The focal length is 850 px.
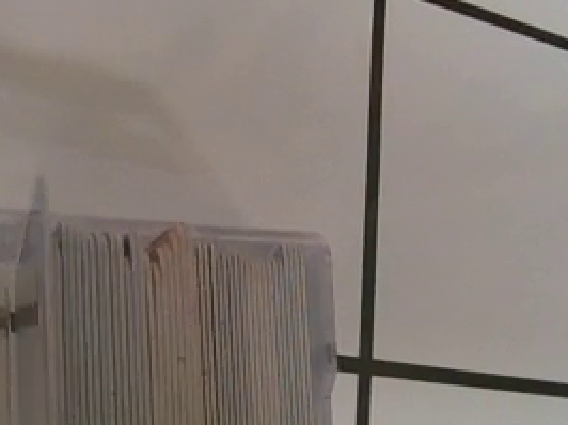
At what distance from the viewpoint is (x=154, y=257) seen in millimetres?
98

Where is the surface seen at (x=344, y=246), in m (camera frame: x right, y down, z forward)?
(0.014, 0.008, 0.205)

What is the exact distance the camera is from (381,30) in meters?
0.224

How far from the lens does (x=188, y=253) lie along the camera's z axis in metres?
0.101

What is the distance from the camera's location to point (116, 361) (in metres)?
0.092

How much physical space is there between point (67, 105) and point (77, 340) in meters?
0.095

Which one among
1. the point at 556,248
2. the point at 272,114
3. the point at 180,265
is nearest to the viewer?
the point at 180,265

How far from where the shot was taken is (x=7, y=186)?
0.543 feet

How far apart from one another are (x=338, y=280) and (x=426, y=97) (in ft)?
0.188

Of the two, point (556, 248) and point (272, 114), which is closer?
point (272, 114)

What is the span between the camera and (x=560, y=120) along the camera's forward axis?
9.92 inches

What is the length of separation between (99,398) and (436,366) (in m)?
0.137

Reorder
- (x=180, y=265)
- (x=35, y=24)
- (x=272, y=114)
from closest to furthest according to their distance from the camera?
1. (x=180, y=265)
2. (x=35, y=24)
3. (x=272, y=114)

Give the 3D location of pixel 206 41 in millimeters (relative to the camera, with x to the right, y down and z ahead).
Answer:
(-18, -39, 196)

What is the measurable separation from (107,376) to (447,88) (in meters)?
0.162

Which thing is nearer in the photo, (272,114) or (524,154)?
(272,114)

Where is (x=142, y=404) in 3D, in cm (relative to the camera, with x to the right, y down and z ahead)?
(-1.6, 2.1, 9.2)

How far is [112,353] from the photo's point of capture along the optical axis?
9.2 centimetres

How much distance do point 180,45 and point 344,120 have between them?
4.6 centimetres

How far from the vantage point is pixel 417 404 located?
0.680 feet

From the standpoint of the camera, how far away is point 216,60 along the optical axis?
19.6cm

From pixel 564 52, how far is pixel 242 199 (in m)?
0.119

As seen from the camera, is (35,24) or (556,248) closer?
(35,24)
